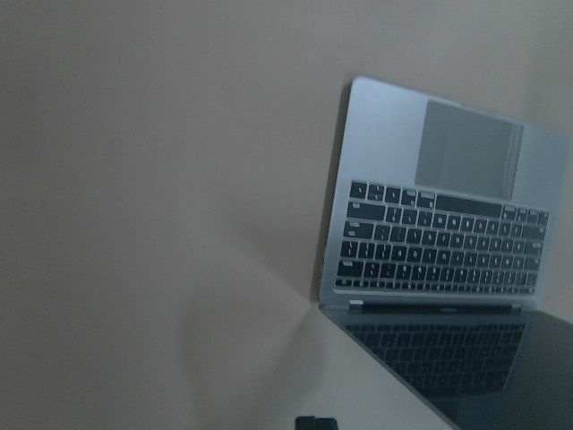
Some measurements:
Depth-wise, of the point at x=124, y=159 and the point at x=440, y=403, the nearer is the point at x=440, y=403.
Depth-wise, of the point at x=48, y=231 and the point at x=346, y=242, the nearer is the point at x=48, y=231.
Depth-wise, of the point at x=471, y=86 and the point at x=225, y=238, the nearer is the point at x=225, y=238.
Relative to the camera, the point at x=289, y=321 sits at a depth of 37.9 centimetres.
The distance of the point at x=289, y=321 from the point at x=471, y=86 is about 30.1 centimetres.
